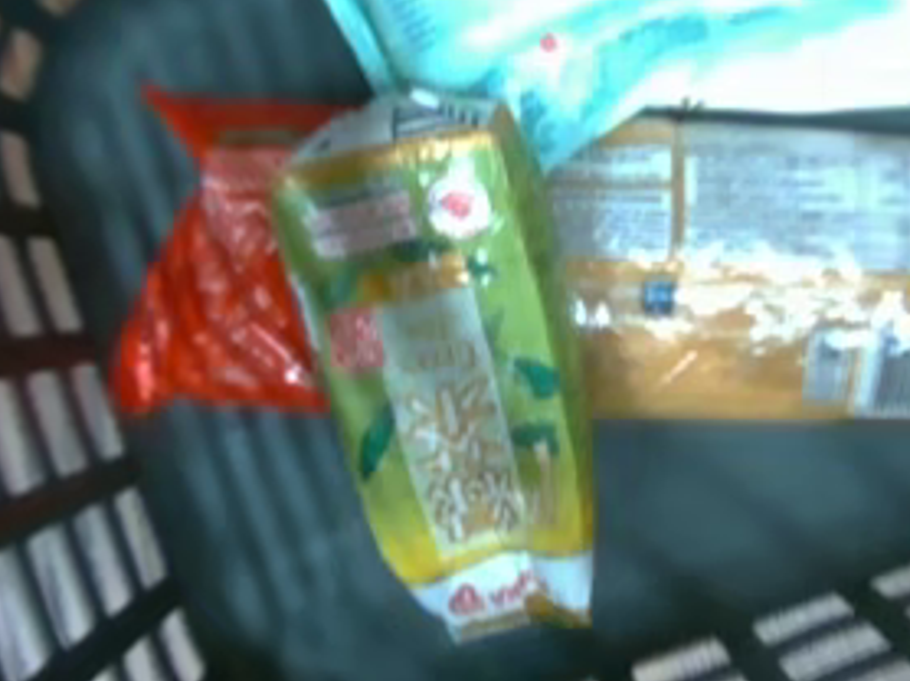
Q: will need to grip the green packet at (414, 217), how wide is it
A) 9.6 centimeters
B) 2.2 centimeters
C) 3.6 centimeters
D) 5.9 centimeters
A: D
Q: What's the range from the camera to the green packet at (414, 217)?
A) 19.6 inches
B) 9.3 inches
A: B
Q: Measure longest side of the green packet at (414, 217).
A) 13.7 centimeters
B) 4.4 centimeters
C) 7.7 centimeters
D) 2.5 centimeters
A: A
